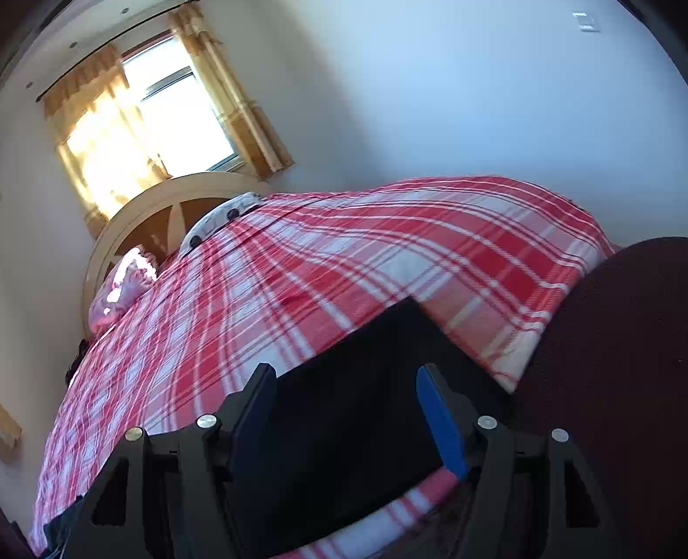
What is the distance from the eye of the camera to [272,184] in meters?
1.87

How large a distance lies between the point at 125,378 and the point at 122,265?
1098mm

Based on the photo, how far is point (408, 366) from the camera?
17.2 centimetres

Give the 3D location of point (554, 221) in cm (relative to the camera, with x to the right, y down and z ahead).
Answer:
(24.6, -7.3, 24.0)

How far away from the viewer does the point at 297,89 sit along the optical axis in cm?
173.6

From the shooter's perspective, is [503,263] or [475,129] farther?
[475,129]

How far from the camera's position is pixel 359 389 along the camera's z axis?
16.4cm

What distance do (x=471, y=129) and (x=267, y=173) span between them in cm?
138.2

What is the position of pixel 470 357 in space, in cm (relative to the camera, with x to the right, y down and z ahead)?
(9.0, 5.5, 17.1)

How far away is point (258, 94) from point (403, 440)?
2.21 meters

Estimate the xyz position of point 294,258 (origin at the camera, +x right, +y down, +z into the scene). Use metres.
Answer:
(-0.088, -0.037, 0.478)

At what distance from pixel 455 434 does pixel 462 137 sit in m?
1.45

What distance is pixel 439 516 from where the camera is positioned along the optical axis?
0.346 ft

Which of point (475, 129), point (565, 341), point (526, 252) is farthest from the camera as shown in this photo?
point (475, 129)

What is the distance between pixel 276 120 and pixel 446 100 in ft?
4.14

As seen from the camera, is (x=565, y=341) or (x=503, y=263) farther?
(x=503, y=263)

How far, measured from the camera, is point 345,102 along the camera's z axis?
157.7cm

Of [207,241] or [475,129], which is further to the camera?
[207,241]

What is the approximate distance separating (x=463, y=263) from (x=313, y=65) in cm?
200.5

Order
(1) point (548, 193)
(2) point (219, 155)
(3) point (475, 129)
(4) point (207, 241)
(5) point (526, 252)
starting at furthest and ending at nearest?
(2) point (219, 155), (4) point (207, 241), (3) point (475, 129), (1) point (548, 193), (5) point (526, 252)

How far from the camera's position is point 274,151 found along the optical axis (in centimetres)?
172.6

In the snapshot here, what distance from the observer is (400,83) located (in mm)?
1180

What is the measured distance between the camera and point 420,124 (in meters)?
1.30
